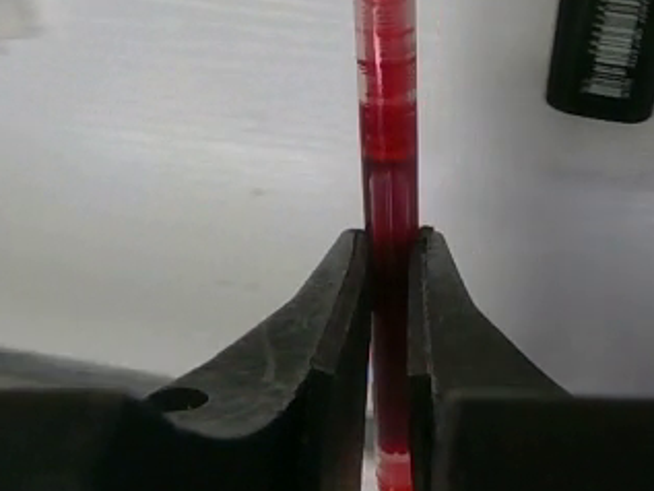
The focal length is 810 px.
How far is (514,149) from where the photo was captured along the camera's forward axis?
186mm

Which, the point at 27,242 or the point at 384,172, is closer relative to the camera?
the point at 384,172

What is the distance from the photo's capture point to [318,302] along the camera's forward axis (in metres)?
0.109

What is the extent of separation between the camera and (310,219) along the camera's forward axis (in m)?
0.208

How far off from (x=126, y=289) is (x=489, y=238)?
0.101 metres

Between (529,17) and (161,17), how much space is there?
0.087 m

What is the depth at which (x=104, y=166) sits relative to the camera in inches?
8.55

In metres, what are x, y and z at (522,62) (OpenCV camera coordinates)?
(0.044, -0.041, 0.177)

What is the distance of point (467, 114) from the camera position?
7.32 inches

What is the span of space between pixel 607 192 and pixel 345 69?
0.225 ft

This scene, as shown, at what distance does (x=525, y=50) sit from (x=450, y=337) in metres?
0.102

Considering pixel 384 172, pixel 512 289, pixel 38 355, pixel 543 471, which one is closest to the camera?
pixel 543 471

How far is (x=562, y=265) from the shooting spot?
19.6cm

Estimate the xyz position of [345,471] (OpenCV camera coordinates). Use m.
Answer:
(0.002, 0.025, 0.095)

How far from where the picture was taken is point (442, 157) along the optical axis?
192mm

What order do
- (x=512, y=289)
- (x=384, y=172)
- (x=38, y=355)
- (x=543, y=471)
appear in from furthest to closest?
(x=38, y=355)
(x=512, y=289)
(x=384, y=172)
(x=543, y=471)

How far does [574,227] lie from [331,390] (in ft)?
0.410

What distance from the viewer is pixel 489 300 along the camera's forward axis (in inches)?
8.08

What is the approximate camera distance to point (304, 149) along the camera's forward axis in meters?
0.200

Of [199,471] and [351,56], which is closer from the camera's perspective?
[199,471]

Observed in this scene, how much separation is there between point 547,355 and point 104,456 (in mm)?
186

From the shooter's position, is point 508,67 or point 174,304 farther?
point 174,304

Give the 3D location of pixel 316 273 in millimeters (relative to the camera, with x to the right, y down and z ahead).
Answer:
(-1, 4, 123)
